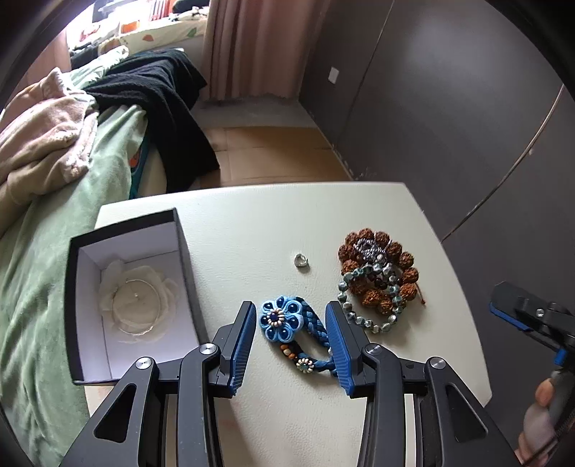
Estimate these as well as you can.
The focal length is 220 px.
how far between the white table at pixel 252,223 and the point at 418,145
(Unit: m) A rough figure will do.

0.67

Tell me if the point at 301,410 is nearer to the camera than 0.32 m.

Yes

Please compare the point at 279,331 and the point at 407,163 and say which is nearer to the camera.

point at 279,331

Could you estimate how far the point at 399,142 is from the camera, in m? A rough figure will do.

0.66

Is the open black box at pixel 122,230 more than 0.3 m from where the picture was taken?

No

distance camera the white table at pixel 252,223
(Unit: m) A rough figure will do.

0.22

i need the depth for the point at 295,381
(Unit: m) A rough figure will do.

0.15

